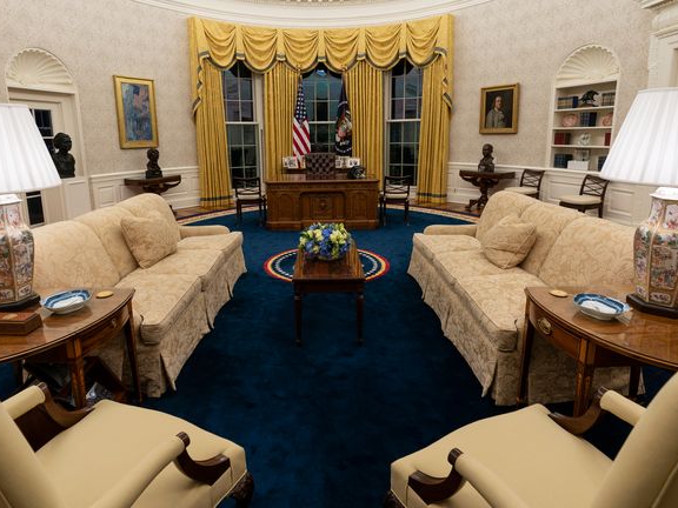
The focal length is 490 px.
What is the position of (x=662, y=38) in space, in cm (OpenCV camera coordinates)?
(368, -246, 562)

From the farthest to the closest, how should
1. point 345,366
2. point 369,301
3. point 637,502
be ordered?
point 369,301
point 345,366
point 637,502

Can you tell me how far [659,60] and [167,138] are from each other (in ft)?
23.3

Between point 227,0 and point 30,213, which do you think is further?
point 227,0

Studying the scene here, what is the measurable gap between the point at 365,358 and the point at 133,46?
679 centimetres

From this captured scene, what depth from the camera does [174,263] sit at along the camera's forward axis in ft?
11.9

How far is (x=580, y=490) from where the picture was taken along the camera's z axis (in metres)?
1.35

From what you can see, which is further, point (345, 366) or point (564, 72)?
point (564, 72)

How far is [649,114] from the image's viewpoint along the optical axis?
6.06 feet

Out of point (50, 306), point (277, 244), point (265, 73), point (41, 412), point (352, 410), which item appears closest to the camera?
point (41, 412)

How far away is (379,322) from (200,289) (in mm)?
1326

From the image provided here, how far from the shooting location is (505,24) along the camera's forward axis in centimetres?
785

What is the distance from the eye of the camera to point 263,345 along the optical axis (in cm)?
328

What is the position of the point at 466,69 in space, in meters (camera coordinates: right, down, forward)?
(2.20, -3.18, 8.46)

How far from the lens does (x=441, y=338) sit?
3390 mm

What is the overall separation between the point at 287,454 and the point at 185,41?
25.7 feet

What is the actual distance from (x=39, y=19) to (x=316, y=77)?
4675 millimetres

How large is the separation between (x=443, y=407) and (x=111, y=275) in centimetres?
227

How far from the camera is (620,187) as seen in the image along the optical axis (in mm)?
6570

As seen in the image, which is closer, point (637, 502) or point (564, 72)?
point (637, 502)

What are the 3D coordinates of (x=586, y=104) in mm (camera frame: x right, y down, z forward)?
(3543, -2148, 7046)

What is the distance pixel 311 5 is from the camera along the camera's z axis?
876cm

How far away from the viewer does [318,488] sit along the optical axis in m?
2.00
